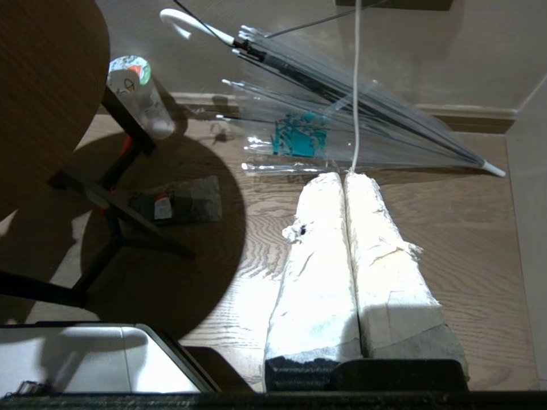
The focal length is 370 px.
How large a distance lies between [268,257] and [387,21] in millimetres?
485

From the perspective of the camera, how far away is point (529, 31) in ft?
1.82

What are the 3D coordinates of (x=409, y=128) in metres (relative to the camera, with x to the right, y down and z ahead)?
(0.261, -0.147, 0.687)

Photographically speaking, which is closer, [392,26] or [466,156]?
[392,26]

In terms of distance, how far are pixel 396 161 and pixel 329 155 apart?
142 millimetres

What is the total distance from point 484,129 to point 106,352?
0.84 m

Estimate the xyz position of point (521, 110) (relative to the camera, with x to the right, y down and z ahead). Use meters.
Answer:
(0.526, -0.201, 0.730)

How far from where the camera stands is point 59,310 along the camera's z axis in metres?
0.78

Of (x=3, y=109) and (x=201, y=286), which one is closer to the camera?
(x=3, y=109)

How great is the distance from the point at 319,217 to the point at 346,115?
0.59 meters

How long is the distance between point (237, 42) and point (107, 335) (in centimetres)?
47.2

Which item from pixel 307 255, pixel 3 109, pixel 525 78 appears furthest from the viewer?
pixel 525 78

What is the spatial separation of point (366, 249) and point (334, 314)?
1.9 centimetres

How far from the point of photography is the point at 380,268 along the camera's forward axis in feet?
0.25

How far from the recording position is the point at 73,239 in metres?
0.83

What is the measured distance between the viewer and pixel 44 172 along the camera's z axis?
34.6cm

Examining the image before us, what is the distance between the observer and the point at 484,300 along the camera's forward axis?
69.7cm

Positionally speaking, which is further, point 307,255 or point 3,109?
point 3,109

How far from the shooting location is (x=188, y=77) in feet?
2.58

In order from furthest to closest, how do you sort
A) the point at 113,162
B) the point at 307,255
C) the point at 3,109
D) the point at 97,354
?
the point at 113,162 > the point at 97,354 > the point at 3,109 > the point at 307,255

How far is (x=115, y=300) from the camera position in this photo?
0.77 m

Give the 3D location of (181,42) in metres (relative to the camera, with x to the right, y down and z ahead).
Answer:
(-0.166, -0.294, 0.689)

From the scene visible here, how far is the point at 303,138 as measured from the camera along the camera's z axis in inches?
26.71
